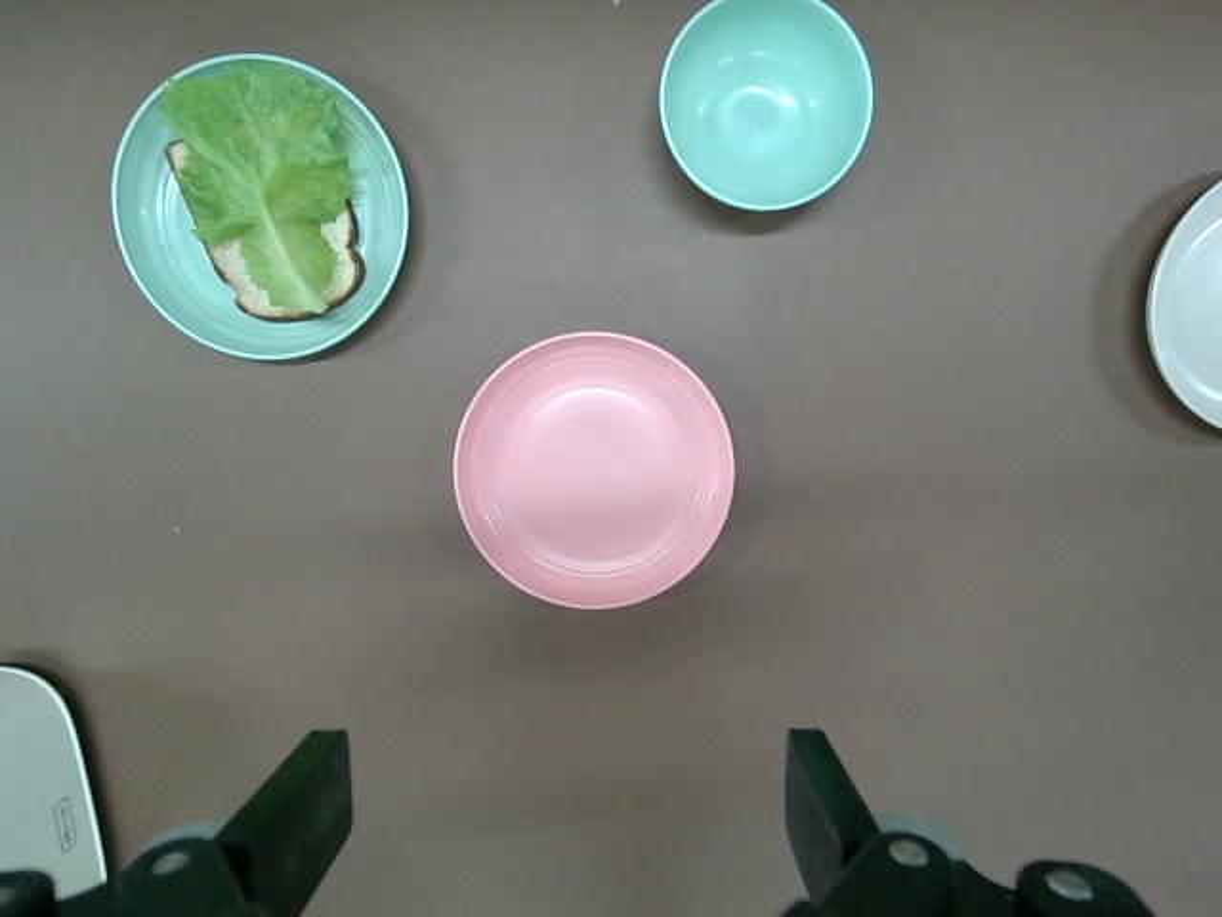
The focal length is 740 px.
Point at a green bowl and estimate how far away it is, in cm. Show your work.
Location: (766, 96)
Endpoints: (659, 105), (871, 105)
Size in pixels = 871 - 659 = 212 px
Real size ~ 13.3 cm
Distance from the camera = focal length * real size / size in pixels = 740 * 13.3 / 212 = 46.4 cm
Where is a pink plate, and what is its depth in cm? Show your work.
Location: (596, 449)
Endpoints: (495, 568), (691, 372)
Size in pixels = sqrt((691 - 495)**2 + (568 - 372)**2) = 277 px
Real size ~ 19.7 cm
Distance from the camera = focal length * real size / size in pixels = 740 * 19.7 / 277 = 52.6 cm
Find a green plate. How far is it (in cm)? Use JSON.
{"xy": [163, 253], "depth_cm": 51.4}
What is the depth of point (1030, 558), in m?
0.555
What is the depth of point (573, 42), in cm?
50.7
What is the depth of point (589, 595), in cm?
54.0
